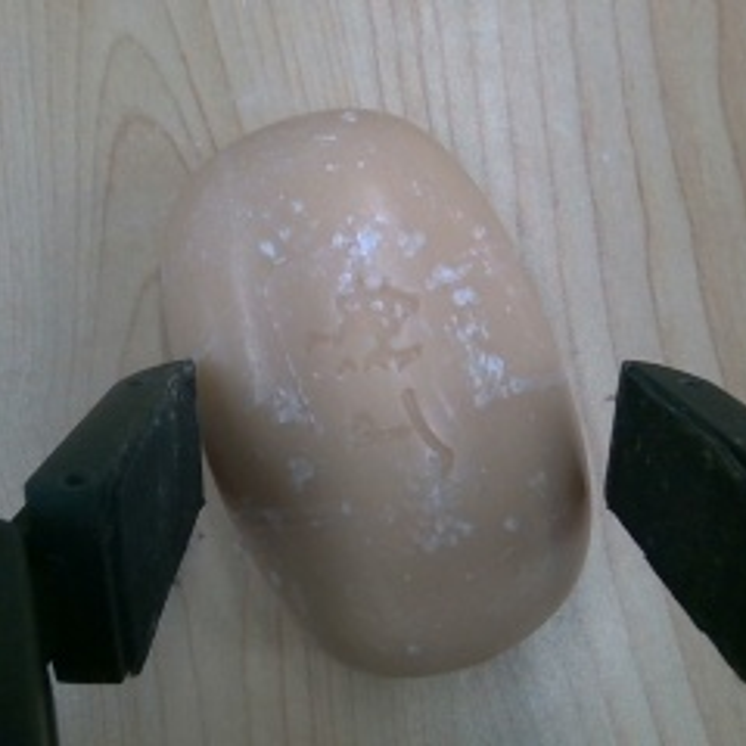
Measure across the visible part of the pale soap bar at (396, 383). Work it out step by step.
True size: about 4.7 cm
Opposite edges: (210, 458), (548, 323)
Apparent size = sqrt((548 - 210)^2 + (458 - 323)^2) = 364 px
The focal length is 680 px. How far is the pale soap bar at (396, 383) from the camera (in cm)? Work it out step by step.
Distance = focal length * true size / apparent size = 680 * 4.7 / 364 = 8.8 cm
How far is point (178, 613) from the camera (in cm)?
12.1
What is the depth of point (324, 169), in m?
0.101
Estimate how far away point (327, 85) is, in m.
0.127
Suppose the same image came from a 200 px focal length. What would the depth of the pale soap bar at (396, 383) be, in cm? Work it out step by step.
Distance = focal length * true size / apparent size = 200 * 4.7 / 364 = 2.6 cm
